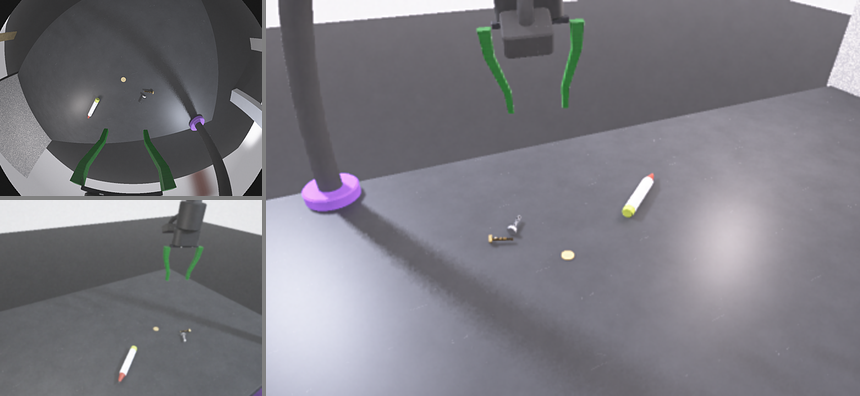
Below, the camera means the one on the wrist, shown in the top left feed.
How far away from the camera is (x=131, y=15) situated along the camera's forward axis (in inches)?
8.96

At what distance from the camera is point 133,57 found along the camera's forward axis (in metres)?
0.30

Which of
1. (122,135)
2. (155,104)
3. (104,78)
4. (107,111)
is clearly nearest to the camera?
(104,78)

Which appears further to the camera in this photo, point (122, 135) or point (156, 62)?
point (122, 135)

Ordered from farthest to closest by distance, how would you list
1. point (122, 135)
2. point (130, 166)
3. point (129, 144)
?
point (130, 166), point (129, 144), point (122, 135)

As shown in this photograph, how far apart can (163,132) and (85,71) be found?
463 millimetres

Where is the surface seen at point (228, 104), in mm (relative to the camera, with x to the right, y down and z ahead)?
(1710, 116, 946)

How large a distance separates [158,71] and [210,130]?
180.2cm

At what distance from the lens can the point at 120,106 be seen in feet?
1.25

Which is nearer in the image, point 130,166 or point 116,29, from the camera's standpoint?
point 116,29

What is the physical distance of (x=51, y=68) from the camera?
32.6cm

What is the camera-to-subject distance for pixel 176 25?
0.749ft

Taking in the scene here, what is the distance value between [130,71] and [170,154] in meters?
1.91

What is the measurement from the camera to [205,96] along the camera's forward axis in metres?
0.33

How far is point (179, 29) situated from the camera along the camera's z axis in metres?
0.23

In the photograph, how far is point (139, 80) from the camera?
33.0 cm

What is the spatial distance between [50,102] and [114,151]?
1.52 metres

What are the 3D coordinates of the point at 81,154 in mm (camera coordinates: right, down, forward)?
(-1285, 1468, 1826)

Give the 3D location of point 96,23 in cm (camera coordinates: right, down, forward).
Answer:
(-12.8, -27.4, 24.5)

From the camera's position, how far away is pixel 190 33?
0.23m

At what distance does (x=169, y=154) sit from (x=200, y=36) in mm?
1967

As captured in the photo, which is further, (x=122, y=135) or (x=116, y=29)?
(x=122, y=135)

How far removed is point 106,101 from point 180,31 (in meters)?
0.41
